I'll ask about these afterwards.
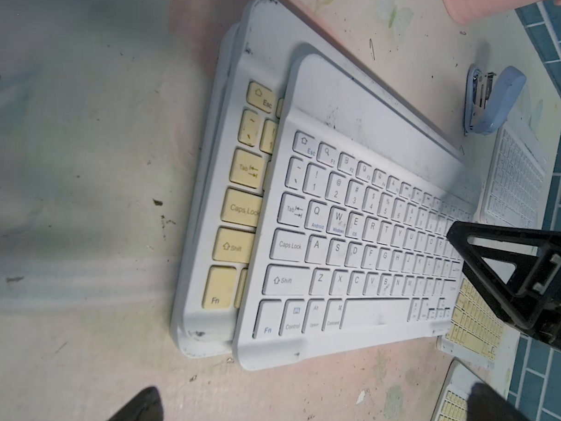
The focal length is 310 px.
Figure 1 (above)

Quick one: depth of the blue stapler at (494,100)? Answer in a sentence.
That's 10.6 inches.
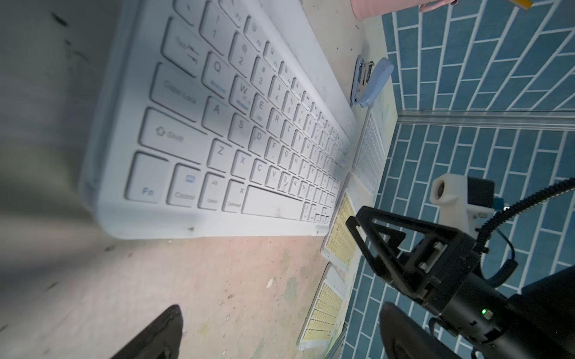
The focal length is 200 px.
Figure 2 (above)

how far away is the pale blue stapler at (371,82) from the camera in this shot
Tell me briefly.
10.8 inches or so.
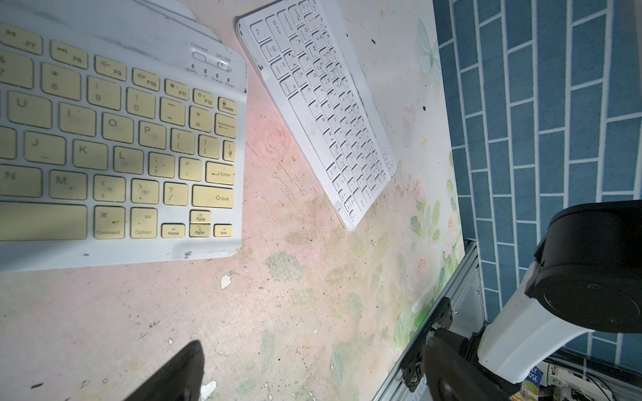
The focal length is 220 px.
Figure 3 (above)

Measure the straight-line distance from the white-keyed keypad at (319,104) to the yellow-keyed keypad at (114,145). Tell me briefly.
Around 7.8 inches, point to point.
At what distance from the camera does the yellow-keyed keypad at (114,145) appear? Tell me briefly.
Looks like 5.4 inches.
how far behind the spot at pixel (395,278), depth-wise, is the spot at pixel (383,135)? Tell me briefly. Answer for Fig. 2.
About 12.8 inches further away.
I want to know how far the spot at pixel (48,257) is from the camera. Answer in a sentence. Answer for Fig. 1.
The depth is 4.9 inches.
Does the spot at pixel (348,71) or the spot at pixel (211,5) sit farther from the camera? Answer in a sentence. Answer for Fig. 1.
The spot at pixel (348,71) is deeper.
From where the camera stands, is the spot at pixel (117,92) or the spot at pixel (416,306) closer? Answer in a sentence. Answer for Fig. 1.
That would be the spot at pixel (117,92).
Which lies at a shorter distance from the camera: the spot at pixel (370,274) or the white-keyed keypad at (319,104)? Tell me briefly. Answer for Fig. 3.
The white-keyed keypad at (319,104), by the look of it.
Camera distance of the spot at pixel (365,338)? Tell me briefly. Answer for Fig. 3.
Depth: 13.5 inches.
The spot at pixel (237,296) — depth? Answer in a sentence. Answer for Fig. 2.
The camera is 7.3 inches from the spot at pixel (237,296).
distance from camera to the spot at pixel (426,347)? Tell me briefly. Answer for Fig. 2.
About 2.6 inches from the camera.
